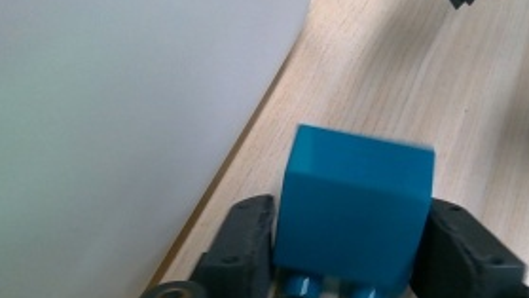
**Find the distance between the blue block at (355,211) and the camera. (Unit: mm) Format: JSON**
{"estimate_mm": 83}

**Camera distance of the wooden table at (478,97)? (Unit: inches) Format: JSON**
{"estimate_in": 5.4}

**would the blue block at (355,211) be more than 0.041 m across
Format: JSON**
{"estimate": false}

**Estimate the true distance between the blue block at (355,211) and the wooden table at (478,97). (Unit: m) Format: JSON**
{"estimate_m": 0.082}

